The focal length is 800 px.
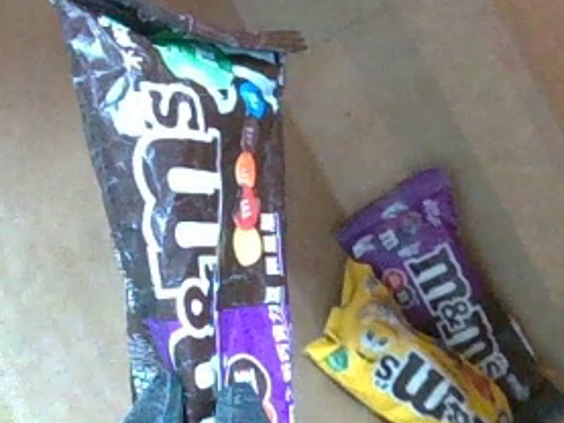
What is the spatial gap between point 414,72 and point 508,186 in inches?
2.88

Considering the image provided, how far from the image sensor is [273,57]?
170mm

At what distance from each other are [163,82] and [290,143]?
0.275 metres

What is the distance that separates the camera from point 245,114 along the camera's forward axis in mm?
160

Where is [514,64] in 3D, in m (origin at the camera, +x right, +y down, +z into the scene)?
(0.108, -0.068, 0.390)

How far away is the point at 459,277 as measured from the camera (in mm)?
387

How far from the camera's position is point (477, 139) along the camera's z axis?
0.398 meters

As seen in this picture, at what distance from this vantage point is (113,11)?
0.142 metres

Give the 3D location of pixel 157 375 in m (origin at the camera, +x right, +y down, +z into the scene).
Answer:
(-0.021, 0.028, 0.134)

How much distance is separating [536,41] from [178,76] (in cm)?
24.5

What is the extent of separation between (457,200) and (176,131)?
279 mm

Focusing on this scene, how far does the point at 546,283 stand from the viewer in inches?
15.29

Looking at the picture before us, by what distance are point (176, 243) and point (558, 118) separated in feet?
0.917

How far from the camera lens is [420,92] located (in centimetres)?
40.9

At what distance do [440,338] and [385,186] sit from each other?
0.271ft

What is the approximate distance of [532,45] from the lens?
1.197 feet

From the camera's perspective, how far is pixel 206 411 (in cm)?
12.7

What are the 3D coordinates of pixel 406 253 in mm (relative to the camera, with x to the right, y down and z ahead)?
(60, 21, 395)
